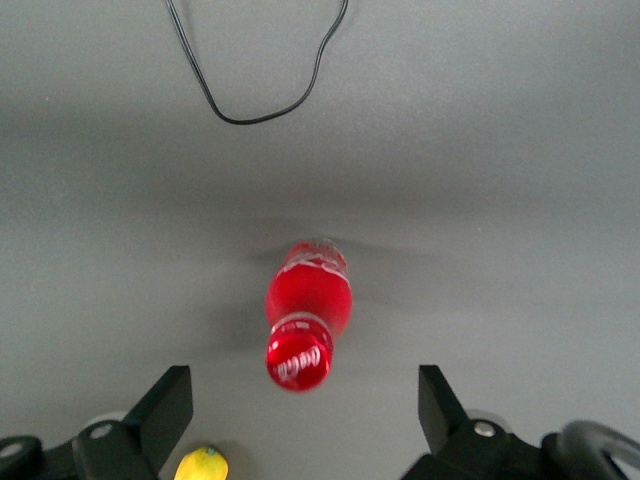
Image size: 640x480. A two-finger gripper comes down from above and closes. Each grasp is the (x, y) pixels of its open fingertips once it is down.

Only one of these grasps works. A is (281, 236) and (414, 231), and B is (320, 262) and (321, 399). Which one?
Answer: B

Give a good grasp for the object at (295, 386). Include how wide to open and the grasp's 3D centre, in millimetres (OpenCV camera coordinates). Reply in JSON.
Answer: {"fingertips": [[250, 324], [354, 341]], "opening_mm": 49, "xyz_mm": [-10, 44, 182]}

